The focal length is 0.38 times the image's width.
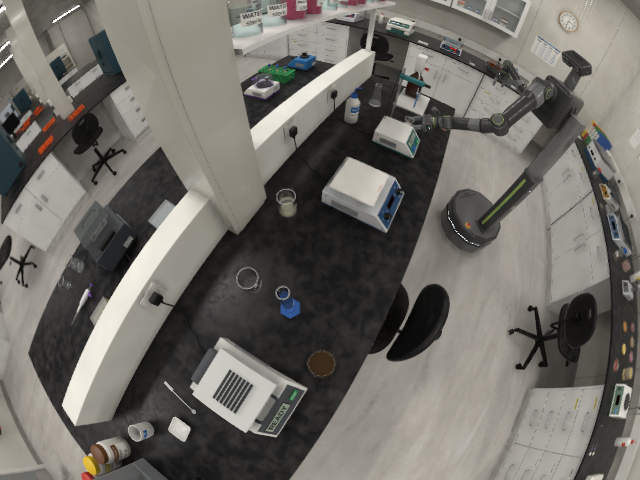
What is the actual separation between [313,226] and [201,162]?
49.0 centimetres

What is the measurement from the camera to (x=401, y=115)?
128.3 cm

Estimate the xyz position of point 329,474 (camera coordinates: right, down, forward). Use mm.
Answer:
(63, 1562, 1085)

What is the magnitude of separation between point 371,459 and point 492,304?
1.522 m

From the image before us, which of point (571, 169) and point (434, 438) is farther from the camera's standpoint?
point (571, 169)

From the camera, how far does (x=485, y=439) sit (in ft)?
3.696

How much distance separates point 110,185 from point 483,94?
4.673 metres

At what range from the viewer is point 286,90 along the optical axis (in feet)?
4.479

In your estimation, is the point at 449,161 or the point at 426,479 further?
the point at 449,161

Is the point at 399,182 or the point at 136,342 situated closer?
the point at 136,342

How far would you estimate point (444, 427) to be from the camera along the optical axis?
121.9 centimetres

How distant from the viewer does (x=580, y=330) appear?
0.813 metres

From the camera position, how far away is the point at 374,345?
1.043 metres

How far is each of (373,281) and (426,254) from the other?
3.893 feet

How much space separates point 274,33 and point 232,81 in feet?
0.609

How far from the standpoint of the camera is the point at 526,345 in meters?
1.454

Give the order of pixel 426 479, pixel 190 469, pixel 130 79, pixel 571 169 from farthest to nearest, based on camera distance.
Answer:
pixel 571 169 → pixel 426 479 → pixel 190 469 → pixel 130 79

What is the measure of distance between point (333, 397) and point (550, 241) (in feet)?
9.414

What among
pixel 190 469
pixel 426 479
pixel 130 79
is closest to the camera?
pixel 130 79

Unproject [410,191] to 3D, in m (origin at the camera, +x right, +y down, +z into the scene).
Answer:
(0.403, -0.216, 1.018)

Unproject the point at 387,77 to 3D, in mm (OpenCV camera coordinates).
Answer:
(989, -2381, 2923)

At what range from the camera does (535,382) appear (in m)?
1.290

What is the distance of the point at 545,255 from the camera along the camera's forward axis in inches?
72.72
